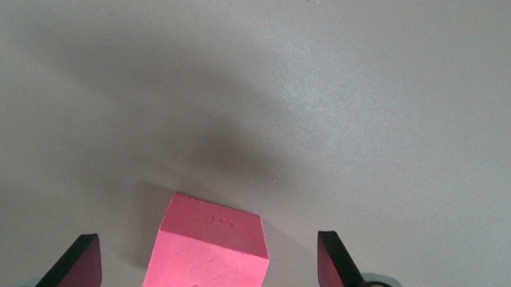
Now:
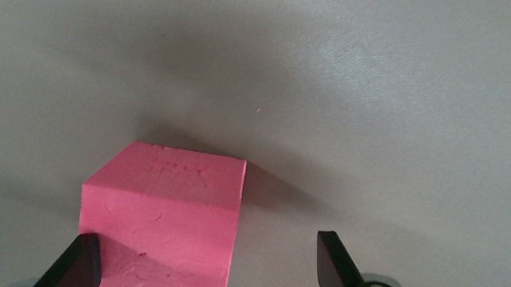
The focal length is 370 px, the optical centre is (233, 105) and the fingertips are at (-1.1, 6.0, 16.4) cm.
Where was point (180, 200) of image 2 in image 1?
[229, 247]
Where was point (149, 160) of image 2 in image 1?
[194, 211]
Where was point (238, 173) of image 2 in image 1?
[259, 227]
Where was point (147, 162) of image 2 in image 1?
[193, 213]
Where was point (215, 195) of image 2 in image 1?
[250, 245]
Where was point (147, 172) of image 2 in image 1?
[197, 222]
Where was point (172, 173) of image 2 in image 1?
[214, 224]
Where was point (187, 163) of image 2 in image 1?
[221, 217]
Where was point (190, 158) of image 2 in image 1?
[221, 212]
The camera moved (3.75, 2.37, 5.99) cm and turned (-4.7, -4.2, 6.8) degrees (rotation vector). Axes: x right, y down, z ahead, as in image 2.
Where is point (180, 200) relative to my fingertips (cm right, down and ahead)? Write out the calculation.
In image 1: (229, 247)
Lens distortion: small
With the camera's turn undone = (229, 247) rotated by (4.7, 4.2, -6.8) degrees = (271, 212)
Shift in x = 271 - 180 = 91 px
Pixels from centre = 271 - 233 = 38 px
Depth = (focal length · move right - pixels from centre · move ahead) / shift = (370 · 3.75 - 38 · 5.99) / 91 = (1387.5 - 227.62) / 91 = 1159.88 / 91 = 12.7 cm
Right of the camera = (x - centre x) · depth / focal length = (180 - 233) · 12.7 / 370 = -1.8 cm
Down from the camera = (y - centre y) · depth / focal length = (200 - 105) · 12.7 / 370 = 3.3 cm
From the fingertips = (right, down, depth) - fingertips = (-1.8, 3.3, 12.7) - (-1.1, 6.0, 16.4) = (-0.7, -2.7, -3.7) cm
Is that point where the fingertips would close? no
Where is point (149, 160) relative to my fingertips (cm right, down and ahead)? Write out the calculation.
In image 1: (194, 211)
Lens distortion: small
With the camera's turn undone = (194, 211) rotated by (4.7, 4.2, -6.8) degrees = (232, 181)
Shift in x = 232 - 149 = 83 px
Pixels from centre = 232 - 233 = -1 px
Depth = (focal length · move right - pixels from centre · move ahead) / shift = (370 · 3.75 - (-1) · 5.99) / 83 = (1387.5 - (-5.99)) / 83 = 1393.49 / 83 = 16.8 cm
Right of the camera = (x - centre x) · depth / focal length = (149 - 233) · 16.8 / 370 = -3.8 cm
Down from the camera = (y - centre y) · depth / focal length = (160 - 105) · 16.8 / 370 = 2.5 cm
From the fingertips = (right, down, depth) - fingertips = (-3.8, 2.5, 16.8) - (-1.1, 6.0, 16.4) = (-2.7, -3.5, 0.4) cm
Is that point where the fingertips would close? no
